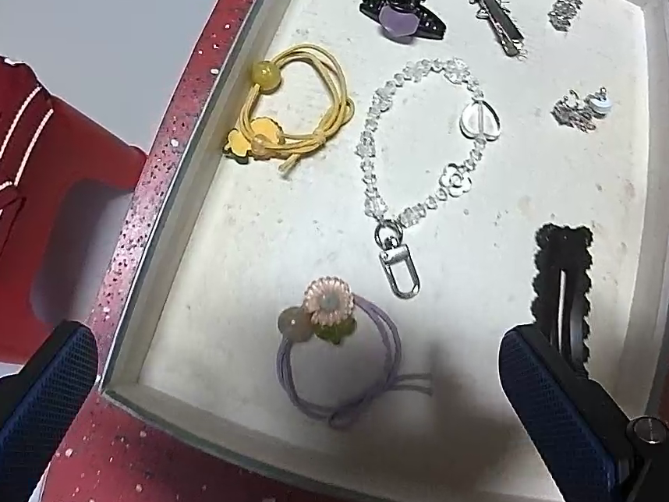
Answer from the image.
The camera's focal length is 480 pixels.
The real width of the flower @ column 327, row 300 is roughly 19mm.
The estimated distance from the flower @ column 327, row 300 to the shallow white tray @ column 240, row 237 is 46mm.
